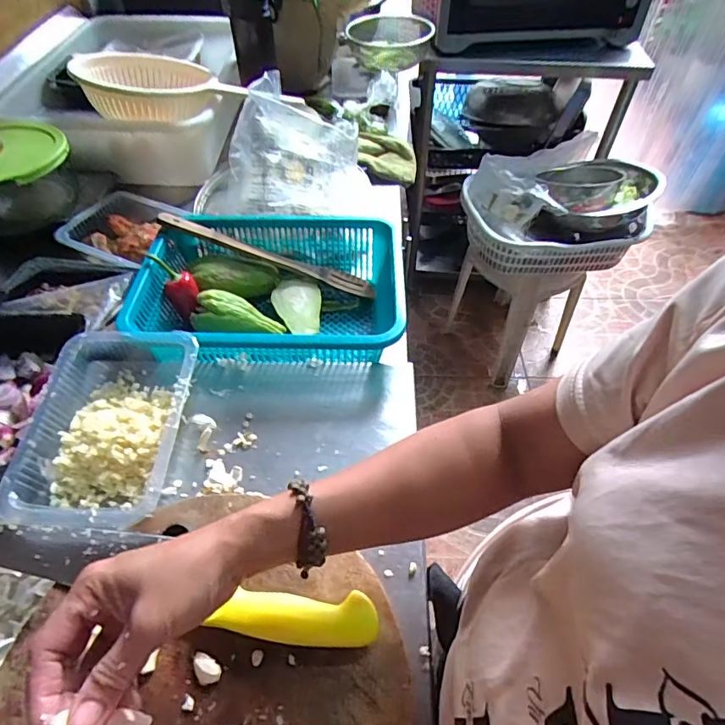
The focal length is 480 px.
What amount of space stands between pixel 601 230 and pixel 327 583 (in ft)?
3.772

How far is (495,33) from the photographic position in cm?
114.7

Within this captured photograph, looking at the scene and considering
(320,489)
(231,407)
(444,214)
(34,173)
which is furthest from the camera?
(444,214)

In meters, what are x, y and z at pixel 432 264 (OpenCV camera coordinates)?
(0.260, -0.364, 1.801)

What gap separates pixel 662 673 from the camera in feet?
0.536

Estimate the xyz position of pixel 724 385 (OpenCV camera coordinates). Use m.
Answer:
(0.134, 0.009, 0.178)

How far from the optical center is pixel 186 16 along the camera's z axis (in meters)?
0.889

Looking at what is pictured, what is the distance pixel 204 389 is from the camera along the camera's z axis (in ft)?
1.759

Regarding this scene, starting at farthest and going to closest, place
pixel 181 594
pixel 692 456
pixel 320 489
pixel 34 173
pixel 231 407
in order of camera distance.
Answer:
pixel 34 173, pixel 231 407, pixel 320 489, pixel 181 594, pixel 692 456

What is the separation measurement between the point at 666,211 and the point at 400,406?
211.9cm

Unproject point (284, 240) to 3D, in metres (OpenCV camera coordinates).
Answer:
(-0.106, -0.165, 0.657)

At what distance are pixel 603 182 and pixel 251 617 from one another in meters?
1.205

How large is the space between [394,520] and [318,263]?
1.464ft

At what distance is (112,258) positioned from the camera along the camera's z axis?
65.0 centimetres

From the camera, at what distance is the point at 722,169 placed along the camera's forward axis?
1950 mm

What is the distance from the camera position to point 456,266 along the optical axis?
1.815 metres

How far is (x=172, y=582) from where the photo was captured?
0.881 ft

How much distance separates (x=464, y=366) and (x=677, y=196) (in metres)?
1.256

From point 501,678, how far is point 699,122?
2277mm

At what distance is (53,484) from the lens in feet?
1.492

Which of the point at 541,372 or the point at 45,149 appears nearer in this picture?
the point at 45,149

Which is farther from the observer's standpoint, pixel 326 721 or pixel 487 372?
pixel 487 372

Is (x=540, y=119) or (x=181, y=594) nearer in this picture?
(x=181, y=594)
